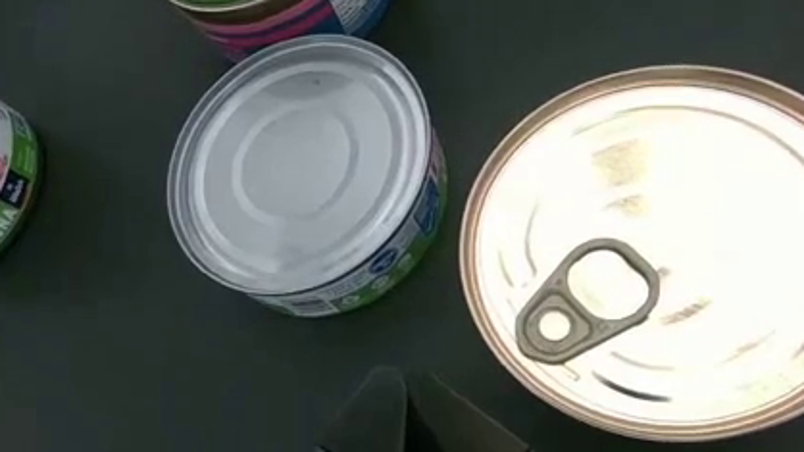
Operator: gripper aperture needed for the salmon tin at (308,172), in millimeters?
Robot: About 83 millimeters.
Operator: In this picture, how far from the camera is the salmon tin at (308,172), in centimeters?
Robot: About 18.2 centimeters.
